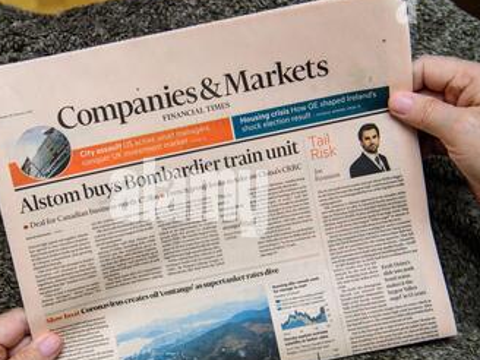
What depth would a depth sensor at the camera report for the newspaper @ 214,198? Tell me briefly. The estimated depth of the newspaper @ 214,198 from the camera is 817mm.
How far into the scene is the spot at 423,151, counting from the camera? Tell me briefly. The spot at 423,151 has a depth from the camera of 849mm.
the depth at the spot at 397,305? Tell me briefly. Seen from the camera, the spot at 397,305 lies at a depth of 830mm.
